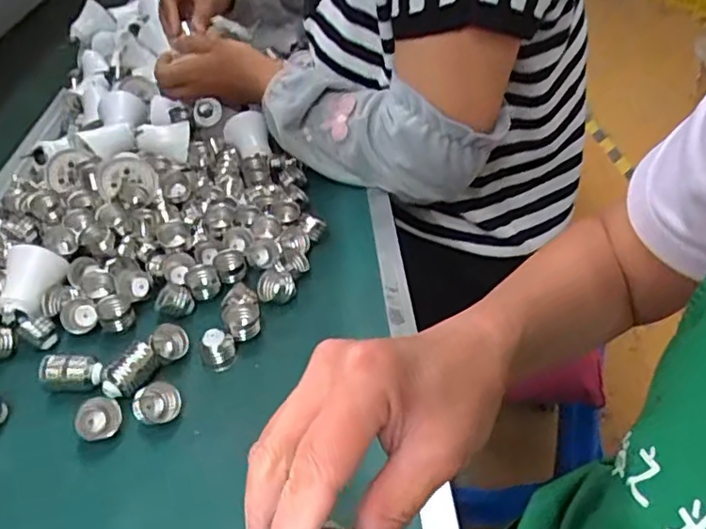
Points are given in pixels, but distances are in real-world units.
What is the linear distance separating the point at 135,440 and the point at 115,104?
0.438m

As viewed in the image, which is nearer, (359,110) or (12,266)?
(12,266)

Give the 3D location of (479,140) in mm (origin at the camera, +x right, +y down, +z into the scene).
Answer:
(114, -111, 552)

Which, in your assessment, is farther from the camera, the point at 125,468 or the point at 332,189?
the point at 332,189

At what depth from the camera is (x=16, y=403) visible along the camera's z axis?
1.433 feet

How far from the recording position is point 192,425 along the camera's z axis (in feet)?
1.345

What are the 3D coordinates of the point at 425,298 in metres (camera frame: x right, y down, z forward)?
(0.091, 0.044, 0.779)

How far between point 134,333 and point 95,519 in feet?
0.503

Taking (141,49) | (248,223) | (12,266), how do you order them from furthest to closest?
(141,49) → (248,223) → (12,266)

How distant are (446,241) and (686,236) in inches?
14.93

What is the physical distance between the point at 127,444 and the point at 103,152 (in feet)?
1.123

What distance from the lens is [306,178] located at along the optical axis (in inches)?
24.63

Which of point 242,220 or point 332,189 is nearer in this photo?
point 242,220

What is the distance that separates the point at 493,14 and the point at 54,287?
410 millimetres

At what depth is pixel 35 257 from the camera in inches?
19.77

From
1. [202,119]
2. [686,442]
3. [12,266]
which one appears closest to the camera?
[686,442]

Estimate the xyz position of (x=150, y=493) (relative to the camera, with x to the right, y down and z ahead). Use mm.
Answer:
(-122, 138, 370)

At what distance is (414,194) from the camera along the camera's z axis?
0.596 m

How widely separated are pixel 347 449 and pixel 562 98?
21.21 inches

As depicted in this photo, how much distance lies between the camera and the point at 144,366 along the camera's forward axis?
0.432 metres

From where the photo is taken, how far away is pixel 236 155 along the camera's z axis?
64.7 centimetres

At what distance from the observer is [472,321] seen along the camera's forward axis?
275mm

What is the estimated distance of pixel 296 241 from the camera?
1.774 feet
